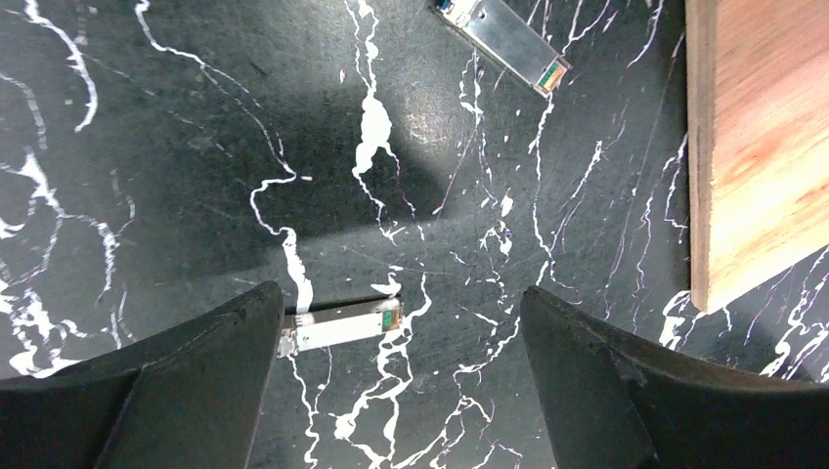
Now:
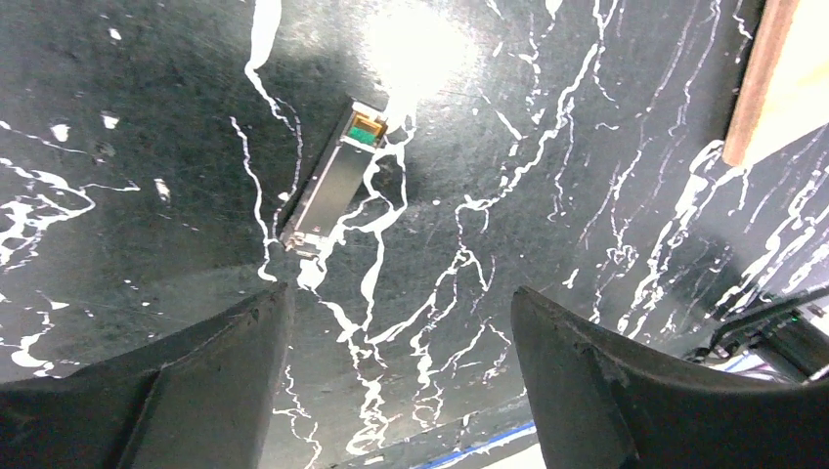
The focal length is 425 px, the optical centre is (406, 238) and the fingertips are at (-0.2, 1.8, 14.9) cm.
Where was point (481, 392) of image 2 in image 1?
out of view
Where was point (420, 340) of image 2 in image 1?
[438, 462]
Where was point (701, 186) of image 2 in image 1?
[679, 322]
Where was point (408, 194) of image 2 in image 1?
[413, 372]
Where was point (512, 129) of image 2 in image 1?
[490, 320]
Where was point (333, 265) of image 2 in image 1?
[362, 420]
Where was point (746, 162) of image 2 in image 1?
[711, 308]
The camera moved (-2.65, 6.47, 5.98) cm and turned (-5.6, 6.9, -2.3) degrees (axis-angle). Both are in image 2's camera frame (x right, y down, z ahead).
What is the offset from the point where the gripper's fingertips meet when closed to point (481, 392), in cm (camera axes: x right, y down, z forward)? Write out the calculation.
Match in image 1: out of view, so can't triangulate
Estimated depth ≈ 30.6 cm
Right of the camera = (x − centre x) × depth ÷ focal length = (481 − 406) × 30.6 ÷ 425 = 5.4 cm
Down from the camera = (y − centre y) × depth ÷ focal length = (392 − 238) × 30.6 ÷ 425 = 11.1 cm
From the fingertips = (right, down, depth) − fingertips = (5.4, 11.1, 30.6) − (-0.2, 1.8, 14.9) = (5.6, 9.3, 15.7) cm
Between the fingers? no
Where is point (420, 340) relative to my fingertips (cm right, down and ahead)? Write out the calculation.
Match in image 1: (438, 462)
Lens distortion: small
With the camera's turn undone = (438, 462) rotated by (5.6, -6.9, 2.3) degrees = (379, 411)
Disparity in y = 411 − 340 = 71 px
Pixels from centre = 411 − 238 = 173 px
Depth = (focal length × move down − pixels from centre × move ahead) ÷ disparity = (425 × 6.47 − 173 × 5.98) ÷ 71 = (2749.75 − 1034.54) ÷ 71 = 1715.21 ÷ 71 = 24.2 cm
Right of the camera = (x − centre x) × depth ÷ focal length = (420 − 406) × 24.2 ÷ 425 = 0.8 cm
Down from the camera = (y − centre y) × depth ÷ focal length = (340 − 238) × 24.2 ÷ 425 = 5.8 cm
From the fingertips = (right, down, depth) − fingertips = (0.8, 5.8, 24.2) − (-0.2, 1.8, 14.9) = (1.0, 4.0, 9.3) cm
Between the fingers? no
